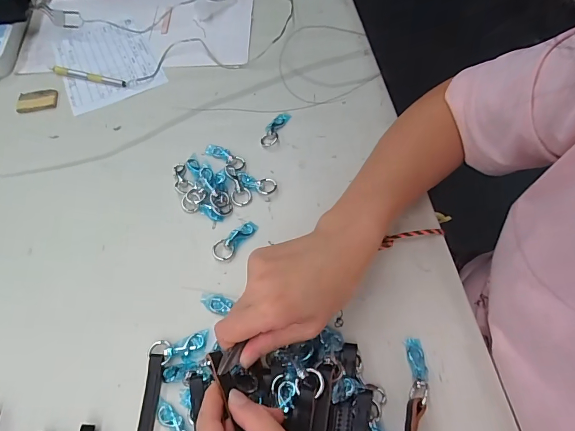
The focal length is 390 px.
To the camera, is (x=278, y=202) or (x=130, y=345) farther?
(x=278, y=202)

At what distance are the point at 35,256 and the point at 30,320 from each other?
0.244 ft

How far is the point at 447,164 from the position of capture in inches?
15.60

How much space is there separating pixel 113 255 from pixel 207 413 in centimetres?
21.4

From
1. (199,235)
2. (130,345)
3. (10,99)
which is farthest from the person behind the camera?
(10,99)

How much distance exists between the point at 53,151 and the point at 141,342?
30.1 centimetres

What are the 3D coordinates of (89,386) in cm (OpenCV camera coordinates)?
(-17.5, 15.1, 32.6)

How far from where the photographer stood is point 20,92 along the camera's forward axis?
20.94 inches

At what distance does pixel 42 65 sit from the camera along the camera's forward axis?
22.90 inches

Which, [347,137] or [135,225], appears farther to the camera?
[347,137]

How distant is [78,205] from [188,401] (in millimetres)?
266

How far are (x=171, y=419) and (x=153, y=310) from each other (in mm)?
101

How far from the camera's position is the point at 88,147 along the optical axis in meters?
0.479

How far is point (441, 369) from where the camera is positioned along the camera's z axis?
0.334m

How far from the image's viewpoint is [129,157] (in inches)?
18.56

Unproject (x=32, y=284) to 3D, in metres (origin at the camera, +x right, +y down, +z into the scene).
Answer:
(-0.264, 0.071, 0.377)

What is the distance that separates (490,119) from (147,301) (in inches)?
13.98

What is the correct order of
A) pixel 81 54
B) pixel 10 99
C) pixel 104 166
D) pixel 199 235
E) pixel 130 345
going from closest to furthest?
pixel 130 345 → pixel 199 235 → pixel 104 166 → pixel 10 99 → pixel 81 54

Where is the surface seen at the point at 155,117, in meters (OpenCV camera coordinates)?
(-0.176, -0.131, 0.500)

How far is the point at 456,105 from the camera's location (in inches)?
15.04

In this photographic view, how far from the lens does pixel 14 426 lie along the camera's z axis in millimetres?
308

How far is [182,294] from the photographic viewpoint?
0.376m
